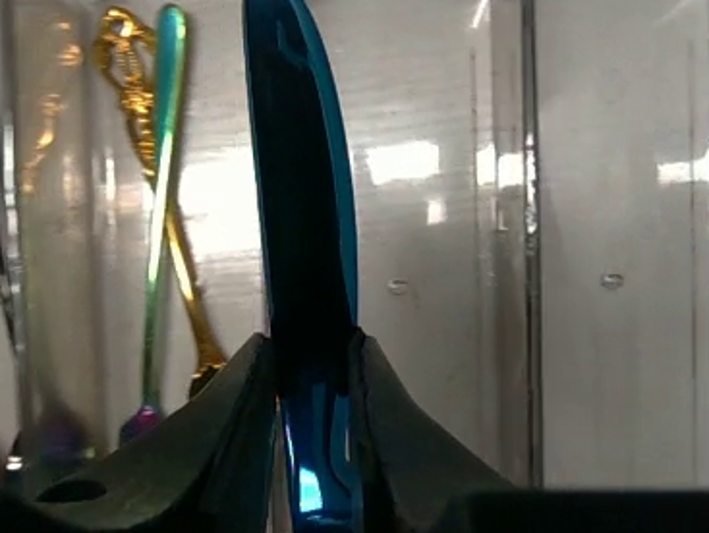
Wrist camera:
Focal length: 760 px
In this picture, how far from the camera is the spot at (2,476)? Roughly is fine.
12in
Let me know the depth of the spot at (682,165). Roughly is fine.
11in
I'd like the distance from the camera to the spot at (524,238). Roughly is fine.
11in
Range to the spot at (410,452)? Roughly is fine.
3in
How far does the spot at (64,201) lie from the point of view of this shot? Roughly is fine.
12in
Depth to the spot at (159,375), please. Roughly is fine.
12in
